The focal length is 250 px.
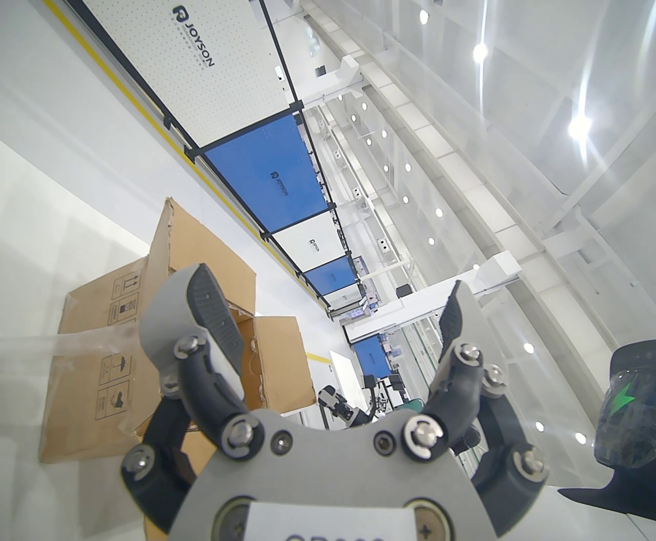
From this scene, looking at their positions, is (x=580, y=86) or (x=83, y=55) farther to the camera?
(x=580, y=86)

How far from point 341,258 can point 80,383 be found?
4.419m

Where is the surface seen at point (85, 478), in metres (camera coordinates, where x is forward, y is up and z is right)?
(0.286, -0.275, -0.328)

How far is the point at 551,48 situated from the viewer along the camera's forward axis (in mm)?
3295

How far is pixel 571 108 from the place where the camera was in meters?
3.475

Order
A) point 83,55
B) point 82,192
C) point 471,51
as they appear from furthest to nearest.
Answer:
point 471,51 → point 83,55 → point 82,192

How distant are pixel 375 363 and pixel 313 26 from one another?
34.556 feet

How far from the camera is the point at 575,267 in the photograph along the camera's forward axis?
15.064 feet

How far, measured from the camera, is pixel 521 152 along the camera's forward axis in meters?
4.629

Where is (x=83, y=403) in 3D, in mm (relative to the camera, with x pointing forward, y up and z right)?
(273, -161, -302)

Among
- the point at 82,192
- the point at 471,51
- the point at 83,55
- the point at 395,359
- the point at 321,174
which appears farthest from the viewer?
the point at 395,359

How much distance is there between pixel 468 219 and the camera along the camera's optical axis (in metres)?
5.886

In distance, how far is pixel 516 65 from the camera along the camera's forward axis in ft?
12.933

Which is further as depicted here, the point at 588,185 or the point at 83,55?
the point at 588,185

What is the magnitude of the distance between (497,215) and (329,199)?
13.635 feet

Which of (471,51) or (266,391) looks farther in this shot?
(471,51)

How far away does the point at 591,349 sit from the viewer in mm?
4188

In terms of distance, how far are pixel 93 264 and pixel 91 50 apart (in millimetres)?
2106

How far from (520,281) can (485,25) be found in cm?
504.2

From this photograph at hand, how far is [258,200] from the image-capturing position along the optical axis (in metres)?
3.015

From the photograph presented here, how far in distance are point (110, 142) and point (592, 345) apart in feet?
23.491

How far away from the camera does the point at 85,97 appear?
4.215ft

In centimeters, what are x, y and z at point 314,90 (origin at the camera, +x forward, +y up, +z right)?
(683.6, 515.0, -51.9)
